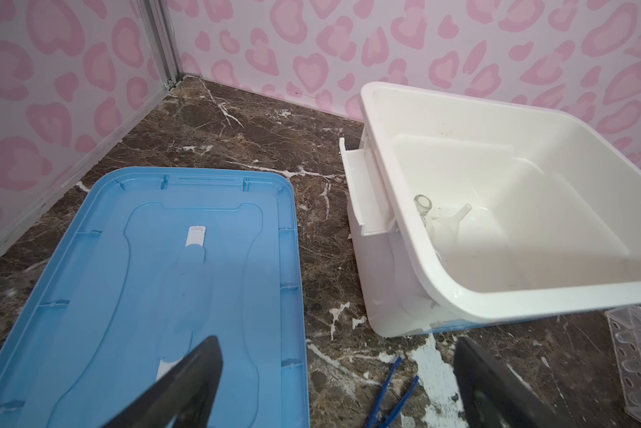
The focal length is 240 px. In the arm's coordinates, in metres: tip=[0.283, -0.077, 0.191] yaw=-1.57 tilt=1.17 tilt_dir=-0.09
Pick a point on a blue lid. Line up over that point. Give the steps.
Blue lid: at (147, 283)
Going straight down, the gripper lands at: (290, 396)
Error right in the image ≈ -0.164 m
Error up in the image ≈ 0.091 m
Image right, in the arm's axes = (cos(yaw), sin(yaw)) = (cos(-1.57), sin(-1.57)) = (0.001, -1.000)
Image up, in the arm's axes = (-sin(yaw), cos(yaw)) = (1.000, 0.001)
Move = error right × image right + error up × image up = -0.164 × (0.001, -1.000) + 0.091 × (1.000, 0.001) = (0.091, 0.164) m
Goal = tip + move = (0.283, -0.077) + (0.091, 0.164) = (0.374, 0.087) m
Distance to move = √(0.091² + 0.164²) = 0.188 m
Lined up before moving (within 0.02 m)? 0.188 ≥ 0.02, so no
